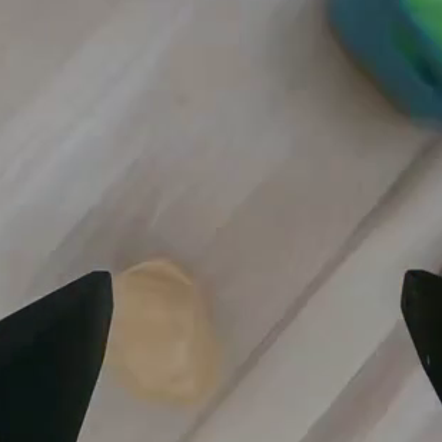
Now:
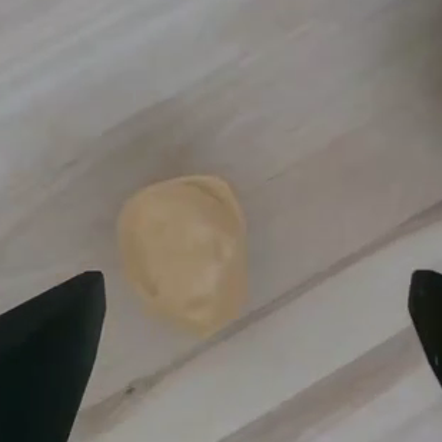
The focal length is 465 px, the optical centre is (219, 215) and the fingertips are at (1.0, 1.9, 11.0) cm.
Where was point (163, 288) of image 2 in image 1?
[142, 373]
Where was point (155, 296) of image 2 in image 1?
[137, 382]
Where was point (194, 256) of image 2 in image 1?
[162, 337]
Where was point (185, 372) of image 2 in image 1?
out of view
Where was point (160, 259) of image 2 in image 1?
[130, 350]
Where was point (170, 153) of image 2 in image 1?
[117, 248]
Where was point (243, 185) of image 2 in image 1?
[190, 254]
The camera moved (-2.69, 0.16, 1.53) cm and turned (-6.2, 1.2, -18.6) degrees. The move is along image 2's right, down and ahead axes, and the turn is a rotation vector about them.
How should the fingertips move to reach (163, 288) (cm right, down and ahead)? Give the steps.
In image 1: (142, 373)
Lens distortion: small
With the camera's turn undone = (142, 373) rotated by (6.2, -1.2, 18.6) degrees = (97, 287)
Shift in x = 97 - 163 = -66 px
Pixels from centre = 97 - 219 = -122 px
Depth = (focal length * move right - pixels from centre * move ahead) / shift = (465 * (-2.69) - (-122) * 1.53) / (-66) = (-1250.85 - (-186.66)) / (-66) = -1064.19 / (-66) = 16.1 cm
Right of the camera = (x - centre x) * depth / focal length = (163 - 219) * 16.1 / 465 = -1.9 cm
Down from the camera = (y - centre y) * depth / focal length = (288 - 215) * 16.1 / 465 = 2.5 cm
From the fingertips = (right, down, depth) - fingertips = (-1.9, 2.5, 16.1) - (1.0, 1.9, 11.0) = (-2.9, 0.6, 5.1) cm
Is that point where the fingertips would close? no
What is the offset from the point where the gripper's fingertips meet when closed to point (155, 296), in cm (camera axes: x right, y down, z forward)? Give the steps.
In image 1: (137, 382)
Lens distortion: small
With the camera's turn undone = (137, 382) rotated by (6.2, -1.2, 18.6) degrees = (90, 294)
Shift in x = 90 - 155 = -65 px
Pixels from centre = 90 - 219 = -129 px
Depth = (focal length * move right - pixels from centre * move ahead) / shift = (465 * (-2.69) - (-129) * 1.53) / (-65) = (-1250.85 - (-197.37)) / (-65) = -1053.48 / (-65) = 16.2 cm
Right of the camera = (x - centre x) * depth / focal length = (155 - 219) * 16.2 / 465 = -2.2 cm
Down from the camera = (y - centre y) * depth / focal length = (296 - 215) * 16.2 / 465 = 2.8 cm
From the fingertips = (right, down, depth) - fingertips = (-2.2, 2.8, 16.2) - (1.0, 1.9, 11.0) = (-3.2, 0.9, 5.2) cm
Is that point where the fingertips would close? no
